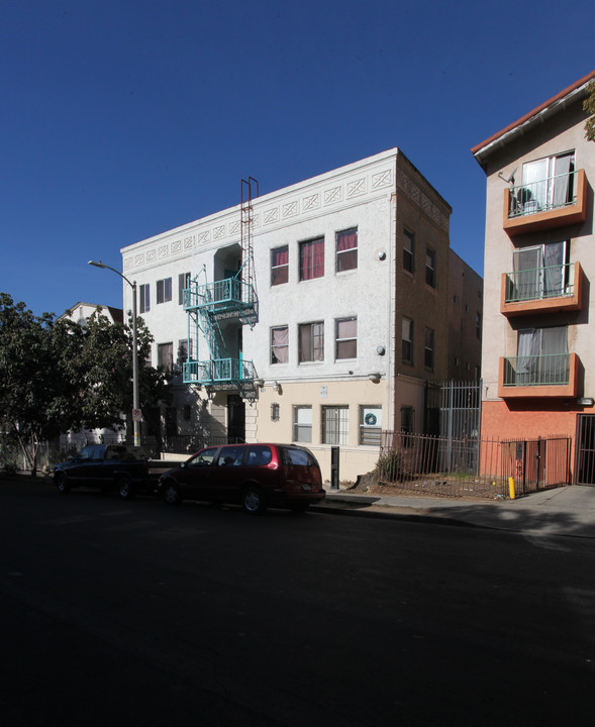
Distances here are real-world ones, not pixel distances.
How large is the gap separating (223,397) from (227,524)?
1246 centimetres

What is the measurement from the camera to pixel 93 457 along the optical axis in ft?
55.3

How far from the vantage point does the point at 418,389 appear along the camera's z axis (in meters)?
19.3

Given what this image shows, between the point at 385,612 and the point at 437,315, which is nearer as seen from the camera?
the point at 385,612

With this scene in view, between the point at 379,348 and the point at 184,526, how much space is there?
31.1 ft

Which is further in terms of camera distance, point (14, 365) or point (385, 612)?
point (14, 365)

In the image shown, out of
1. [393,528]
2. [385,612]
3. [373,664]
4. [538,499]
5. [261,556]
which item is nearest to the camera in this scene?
[373,664]

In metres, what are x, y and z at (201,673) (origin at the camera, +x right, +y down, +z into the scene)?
(-0.70, 2.27, 3.97)

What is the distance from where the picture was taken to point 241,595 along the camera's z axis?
578cm

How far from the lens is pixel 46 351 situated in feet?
71.5

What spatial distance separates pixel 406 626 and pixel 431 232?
17638mm

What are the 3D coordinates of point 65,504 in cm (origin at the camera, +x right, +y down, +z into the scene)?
(-586, 355, 1370)

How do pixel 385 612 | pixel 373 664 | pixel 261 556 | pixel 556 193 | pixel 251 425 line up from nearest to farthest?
pixel 373 664 → pixel 385 612 → pixel 261 556 → pixel 556 193 → pixel 251 425

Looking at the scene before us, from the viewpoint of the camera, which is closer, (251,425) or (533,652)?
(533,652)

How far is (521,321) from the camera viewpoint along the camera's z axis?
17312 millimetres

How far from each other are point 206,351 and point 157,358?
142 inches

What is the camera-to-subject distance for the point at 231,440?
22.1m

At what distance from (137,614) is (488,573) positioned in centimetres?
431

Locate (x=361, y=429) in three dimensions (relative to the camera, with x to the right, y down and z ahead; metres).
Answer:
(2.12, 2.20, 18.06)

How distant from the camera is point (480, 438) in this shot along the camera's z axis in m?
17.5

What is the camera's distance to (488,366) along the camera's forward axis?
17781mm

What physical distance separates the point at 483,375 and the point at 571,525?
8.10 metres

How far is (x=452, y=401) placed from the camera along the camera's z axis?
17.6 m
